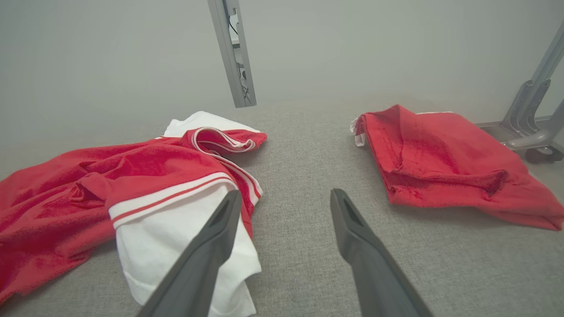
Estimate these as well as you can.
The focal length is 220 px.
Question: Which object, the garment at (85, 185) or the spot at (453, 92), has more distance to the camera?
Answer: The spot at (453, 92) sits farther back.

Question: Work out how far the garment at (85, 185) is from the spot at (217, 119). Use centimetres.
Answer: 19.4 cm

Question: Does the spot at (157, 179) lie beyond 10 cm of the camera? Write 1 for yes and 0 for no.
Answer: 1

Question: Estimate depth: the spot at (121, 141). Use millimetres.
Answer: That's 350 mm.

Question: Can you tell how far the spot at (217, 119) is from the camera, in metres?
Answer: I'd say 0.343 m.

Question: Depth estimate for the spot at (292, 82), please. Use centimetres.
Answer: Roughly 71.0 cm.

